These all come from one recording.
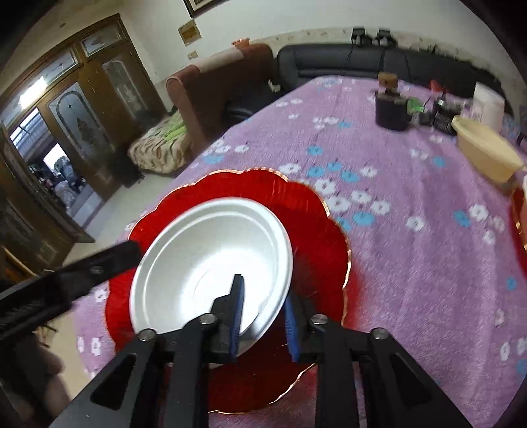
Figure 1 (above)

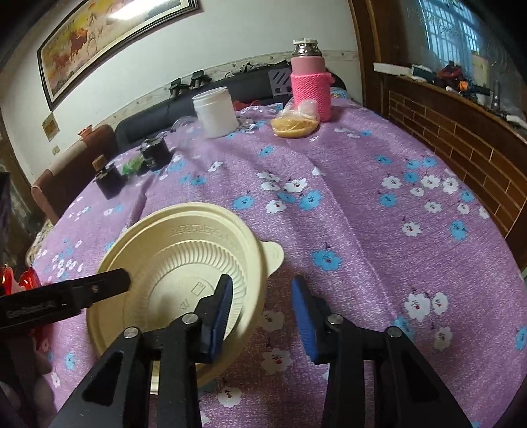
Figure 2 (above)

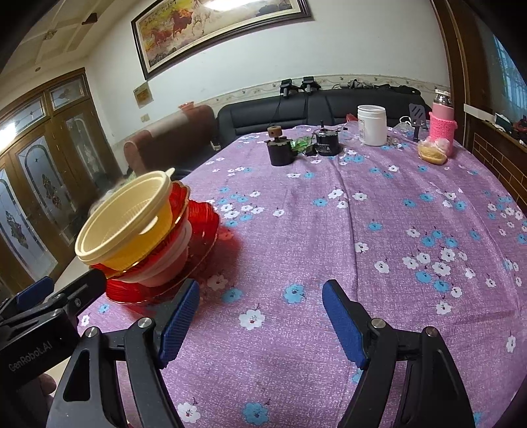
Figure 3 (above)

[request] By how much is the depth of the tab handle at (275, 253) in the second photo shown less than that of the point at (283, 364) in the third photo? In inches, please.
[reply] 0.9 inches.
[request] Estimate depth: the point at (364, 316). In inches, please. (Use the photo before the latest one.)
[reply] 4.6 inches.
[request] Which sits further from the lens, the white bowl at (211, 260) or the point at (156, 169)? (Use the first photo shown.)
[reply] The point at (156, 169).
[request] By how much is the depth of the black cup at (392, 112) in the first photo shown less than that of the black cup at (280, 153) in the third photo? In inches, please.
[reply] 8.9 inches.
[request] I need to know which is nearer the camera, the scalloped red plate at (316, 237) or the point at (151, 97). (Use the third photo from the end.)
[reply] The scalloped red plate at (316, 237).
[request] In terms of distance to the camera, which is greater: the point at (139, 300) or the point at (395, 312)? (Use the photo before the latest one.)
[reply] The point at (139, 300).
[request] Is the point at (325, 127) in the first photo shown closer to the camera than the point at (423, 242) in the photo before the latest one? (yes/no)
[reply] No.
